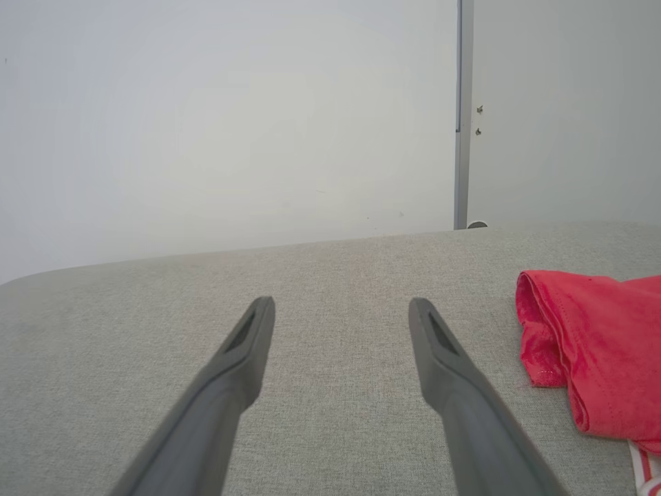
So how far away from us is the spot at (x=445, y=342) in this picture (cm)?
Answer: 8.7 centimeters.
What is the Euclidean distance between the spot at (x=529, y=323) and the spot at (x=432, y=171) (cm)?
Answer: 42.9 centimeters.
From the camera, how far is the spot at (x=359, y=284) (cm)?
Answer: 36.1 centimeters.
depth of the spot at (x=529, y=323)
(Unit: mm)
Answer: 243 millimeters.
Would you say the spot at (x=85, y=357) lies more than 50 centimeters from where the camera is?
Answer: No.
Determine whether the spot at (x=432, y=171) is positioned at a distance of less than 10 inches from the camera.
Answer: No.
